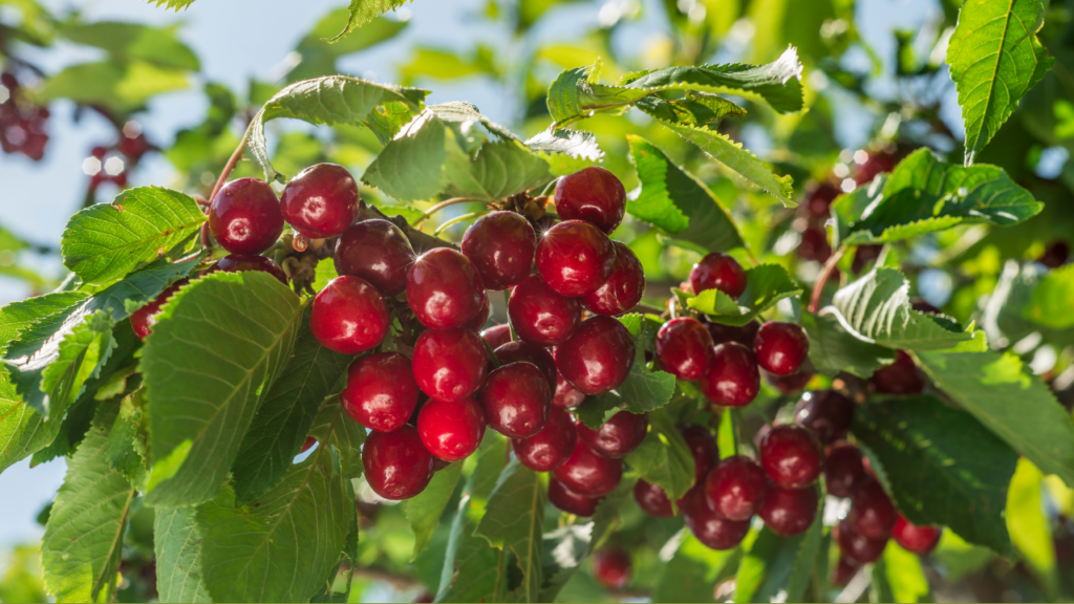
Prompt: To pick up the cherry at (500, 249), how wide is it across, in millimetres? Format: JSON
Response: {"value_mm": 22}

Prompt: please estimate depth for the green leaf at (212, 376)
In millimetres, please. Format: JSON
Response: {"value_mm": 237}

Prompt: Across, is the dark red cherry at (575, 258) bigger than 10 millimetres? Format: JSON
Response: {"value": true}

